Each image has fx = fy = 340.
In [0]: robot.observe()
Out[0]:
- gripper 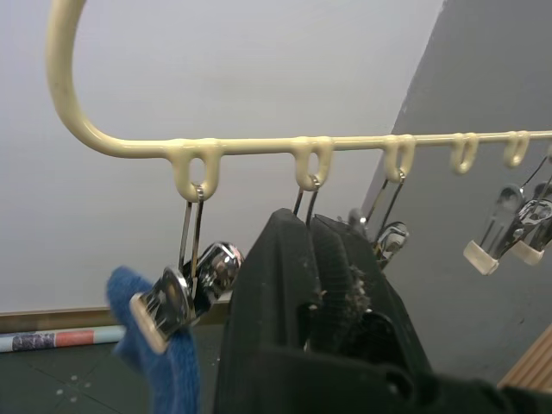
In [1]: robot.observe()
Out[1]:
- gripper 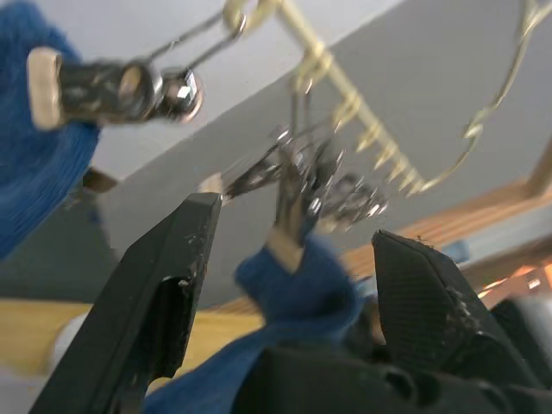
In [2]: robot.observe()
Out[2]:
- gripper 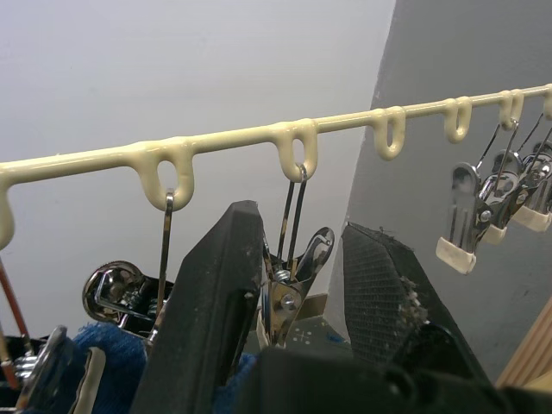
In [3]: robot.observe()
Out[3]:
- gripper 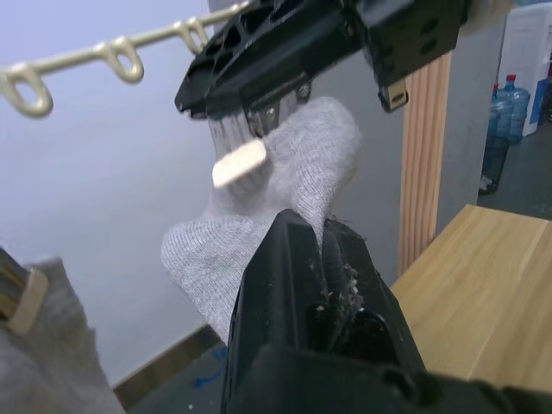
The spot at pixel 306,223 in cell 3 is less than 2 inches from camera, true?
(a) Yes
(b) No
(b)
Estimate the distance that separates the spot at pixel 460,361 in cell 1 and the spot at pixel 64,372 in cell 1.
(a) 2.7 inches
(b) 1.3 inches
(a)
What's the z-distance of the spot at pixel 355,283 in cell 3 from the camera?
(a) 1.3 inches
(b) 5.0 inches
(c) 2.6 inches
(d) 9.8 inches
(c)
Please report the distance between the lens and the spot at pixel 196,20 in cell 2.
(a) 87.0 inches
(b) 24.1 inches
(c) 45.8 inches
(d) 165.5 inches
(b)
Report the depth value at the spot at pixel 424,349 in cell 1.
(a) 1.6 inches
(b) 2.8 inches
(b)
